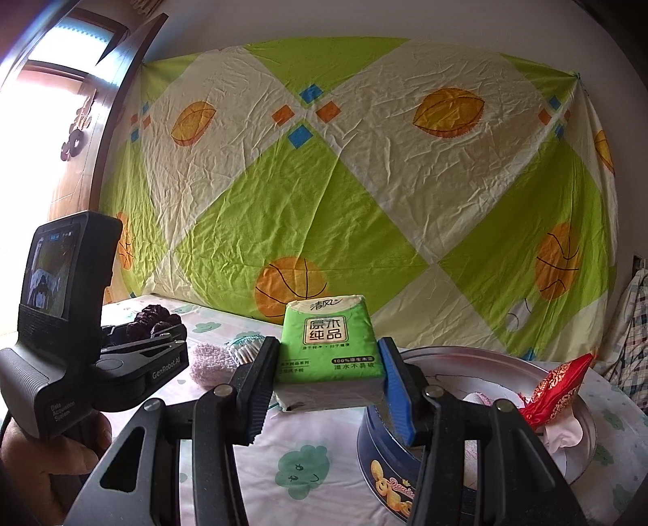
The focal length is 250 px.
Q1. Estimate how far from the lens the green tissue pack at (x=330, y=352) is. I need it in millimeters. Number only.
A1. 109

Q2. camera to the round navy tin at (x=389, y=482) distance pls
I need it in millimeters. Number only.
A2. 131

Q3. Looking at this photo, would you say the spot at pixel (x=146, y=129) is nearer to the camera than the spot at pixel (x=455, y=231)? Yes or no?
A3. no

Q4. Need to know if the spot at pixel (x=157, y=310) is further from the camera than the spot at pixel (x=162, y=344). Yes or no?
A4. yes

